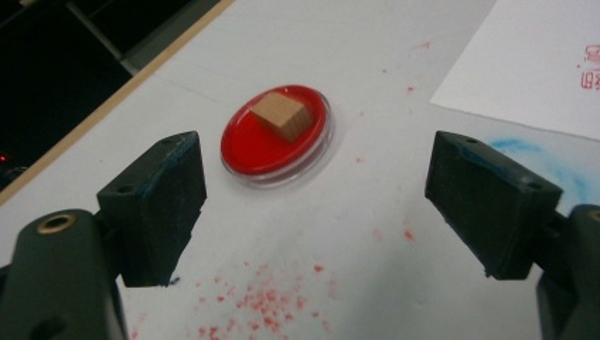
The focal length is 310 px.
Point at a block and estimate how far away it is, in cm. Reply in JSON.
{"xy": [282, 118], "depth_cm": 17.9}
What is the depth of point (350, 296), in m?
0.134
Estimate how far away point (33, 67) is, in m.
1.267
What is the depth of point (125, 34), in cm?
142.1
